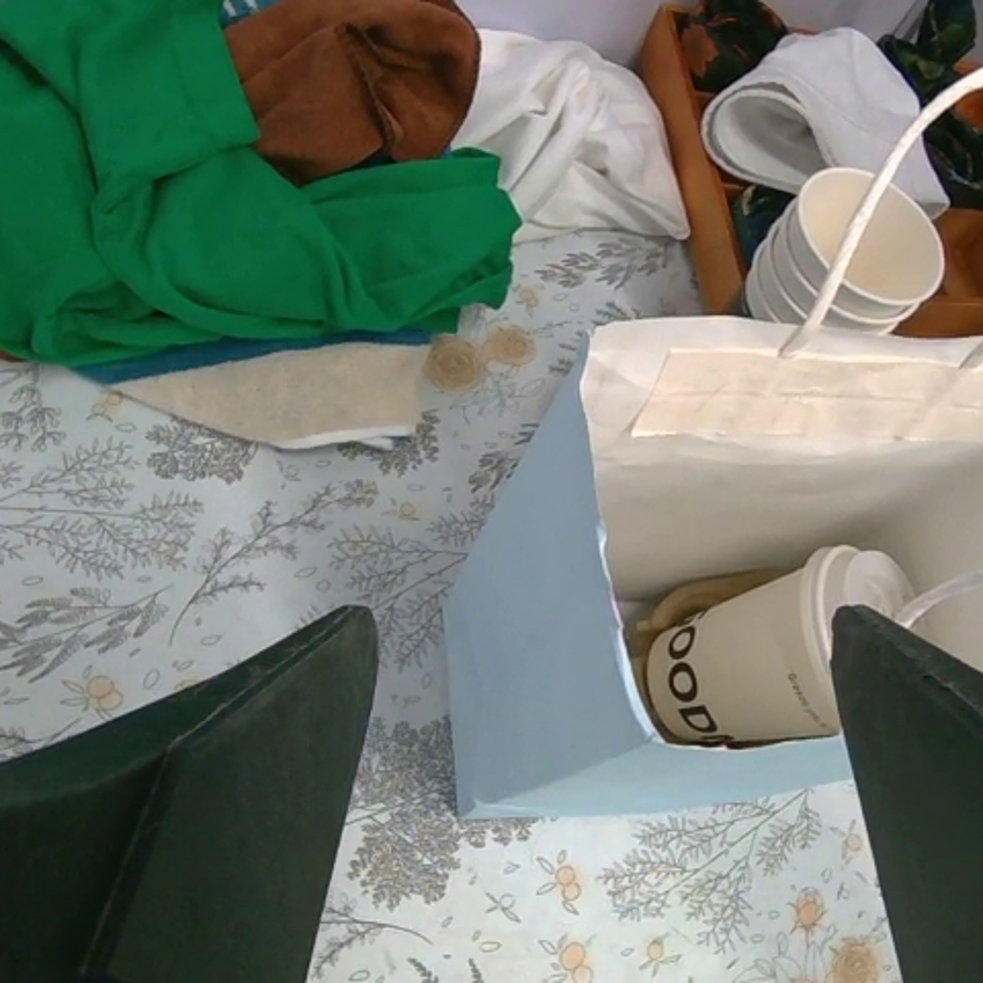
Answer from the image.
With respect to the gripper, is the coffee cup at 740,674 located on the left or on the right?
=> Right
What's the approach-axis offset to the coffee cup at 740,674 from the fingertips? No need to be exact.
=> 0.12m
